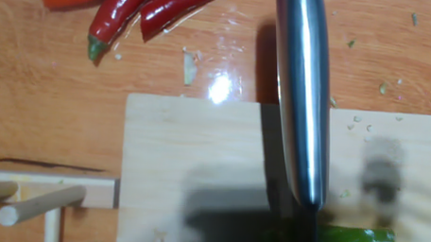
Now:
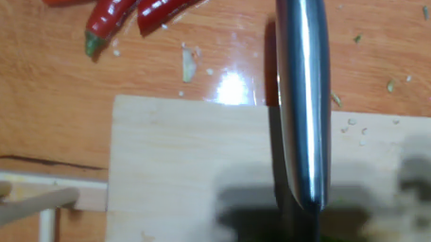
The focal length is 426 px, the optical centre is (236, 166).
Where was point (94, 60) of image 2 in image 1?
[96, 63]
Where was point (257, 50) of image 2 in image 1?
[254, 54]
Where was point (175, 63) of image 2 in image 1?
[176, 67]
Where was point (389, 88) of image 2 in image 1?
[382, 90]
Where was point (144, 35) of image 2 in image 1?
[145, 39]
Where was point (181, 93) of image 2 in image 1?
[182, 95]
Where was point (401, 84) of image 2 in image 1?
[392, 87]
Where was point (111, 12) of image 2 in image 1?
[113, 17]
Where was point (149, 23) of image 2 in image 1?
[152, 27]
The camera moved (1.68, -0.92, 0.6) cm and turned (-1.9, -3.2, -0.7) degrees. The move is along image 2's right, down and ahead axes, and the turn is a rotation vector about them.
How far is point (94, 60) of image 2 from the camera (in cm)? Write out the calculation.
Match in image 1: (96, 63)
Lens distortion: small
With the camera's turn undone = (96, 63) rotated by (1.9, 3.2, 0.7) degrees = (122, 48)
Parallax in x = 122 - 94 = 28 px
Pixels from centre = 122 - 236 = -114 px
Depth = (focal length * move right - pixels from centre * move ahead) / parallax = (426 * 1.68 - (-114) * 0.6) / 28 = (715.68 - (-68.4)) / 28 = 784.08 / 28 = 28.0 cm
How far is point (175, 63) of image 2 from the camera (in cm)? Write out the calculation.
Match in image 1: (176, 67)
Lens distortion: small
With the camera's turn undone = (176, 67) rotated by (1.9, 3.2, 0.7) degrees = (201, 52)
Parallax in x = 201 - 175 = 26 px
Pixels from centre = 201 - 236 = -35 px
Depth = (focal length * move right - pixels from centre * move ahead) / parallax = (426 * 1.68 - (-35) * 0.6) / 26 = (715.68 - (-21)) / 26 = 736.68 / 26 = 28.3 cm
